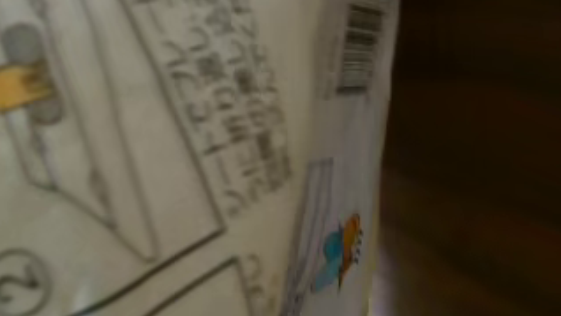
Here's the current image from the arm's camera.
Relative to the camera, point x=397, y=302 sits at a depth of 0.154 m.
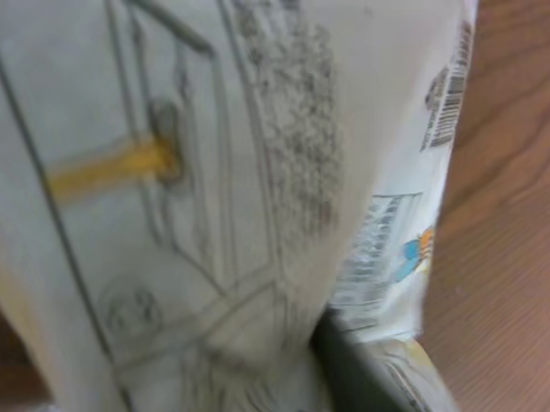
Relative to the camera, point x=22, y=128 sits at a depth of 0.058 m.
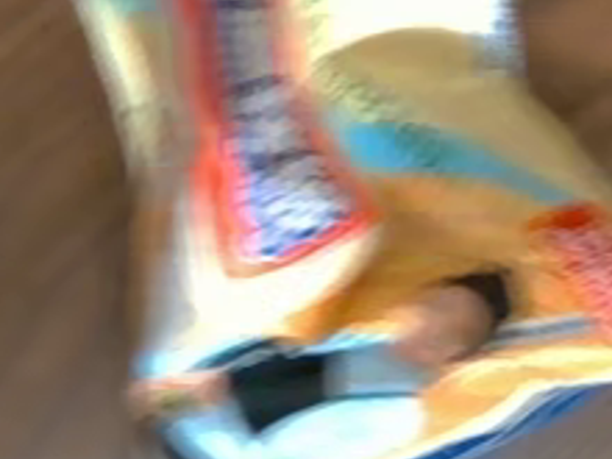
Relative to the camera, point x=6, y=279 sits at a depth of 0.224 m.
